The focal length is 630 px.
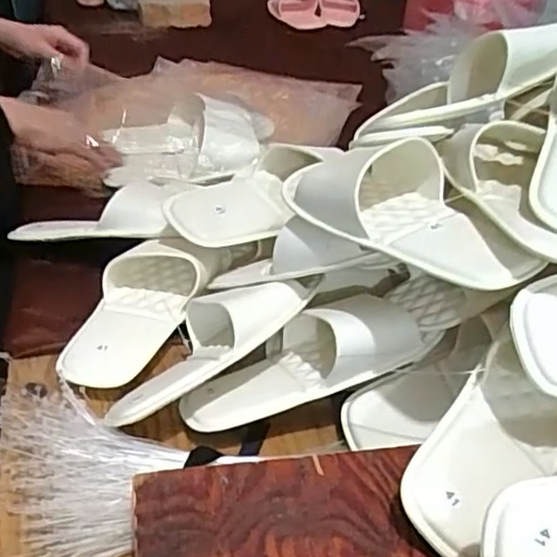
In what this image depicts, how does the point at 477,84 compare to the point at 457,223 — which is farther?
the point at 477,84

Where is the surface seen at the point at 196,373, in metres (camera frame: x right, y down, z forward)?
(-0.065, 0.075, 0.492)

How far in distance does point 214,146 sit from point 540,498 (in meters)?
0.61

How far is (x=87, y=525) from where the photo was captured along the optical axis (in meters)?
0.41

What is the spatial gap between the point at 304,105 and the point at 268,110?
6.7 centimetres

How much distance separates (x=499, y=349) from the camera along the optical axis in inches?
17.80

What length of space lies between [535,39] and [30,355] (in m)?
0.52

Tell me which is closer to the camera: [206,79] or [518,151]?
[518,151]

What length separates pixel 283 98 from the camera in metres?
1.12

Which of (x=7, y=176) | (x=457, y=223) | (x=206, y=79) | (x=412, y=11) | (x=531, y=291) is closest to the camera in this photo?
(x=531, y=291)

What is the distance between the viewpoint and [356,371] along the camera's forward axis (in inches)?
19.84

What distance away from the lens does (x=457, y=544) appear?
0.38 metres

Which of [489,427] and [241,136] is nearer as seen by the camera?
[489,427]

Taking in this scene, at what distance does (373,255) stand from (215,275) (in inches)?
7.70

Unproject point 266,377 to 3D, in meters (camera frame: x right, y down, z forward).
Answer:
(-0.011, 0.085, 0.537)

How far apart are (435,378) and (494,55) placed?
0.30 m

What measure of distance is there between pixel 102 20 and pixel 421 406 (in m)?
1.41

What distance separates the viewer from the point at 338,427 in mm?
532

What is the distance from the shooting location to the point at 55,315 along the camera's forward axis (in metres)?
0.61

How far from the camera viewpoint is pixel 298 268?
527mm

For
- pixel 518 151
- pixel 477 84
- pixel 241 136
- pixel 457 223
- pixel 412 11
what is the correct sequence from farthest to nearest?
pixel 412 11 → pixel 241 136 → pixel 477 84 → pixel 518 151 → pixel 457 223

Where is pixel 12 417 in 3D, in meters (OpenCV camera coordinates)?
(-0.206, 0.108, 0.474)

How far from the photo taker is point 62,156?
0.79m
